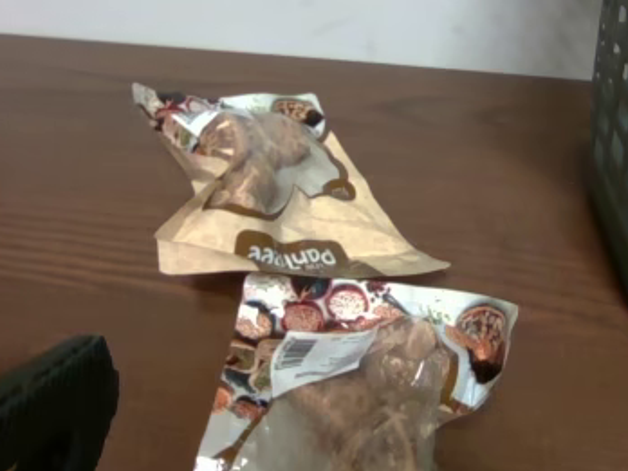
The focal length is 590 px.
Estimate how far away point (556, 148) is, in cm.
49.0
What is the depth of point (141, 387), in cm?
27.7
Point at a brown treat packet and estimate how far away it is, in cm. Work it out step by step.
Position in the image: (365, 360)
Edge pixels: (221, 378), (484, 397)
Size in the image = sqrt((484 - 221)**2 + (397 - 378)**2) = 264 px
Physical size ~ 11.9 cm
Distance = focal length * physical size / size in the image = 590 * 11.9 / 264 = 26.6 cm
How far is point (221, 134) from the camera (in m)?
0.39
